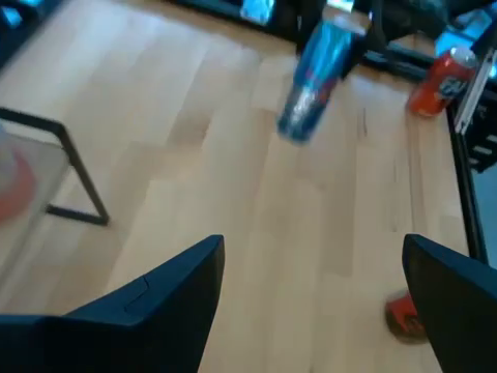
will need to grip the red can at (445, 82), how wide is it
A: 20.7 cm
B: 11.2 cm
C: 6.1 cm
C
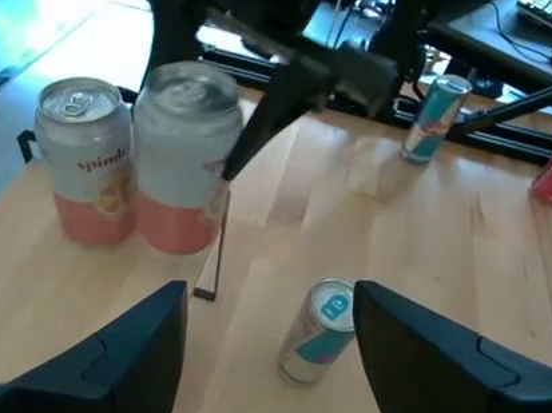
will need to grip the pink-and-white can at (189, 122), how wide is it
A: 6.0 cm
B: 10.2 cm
A
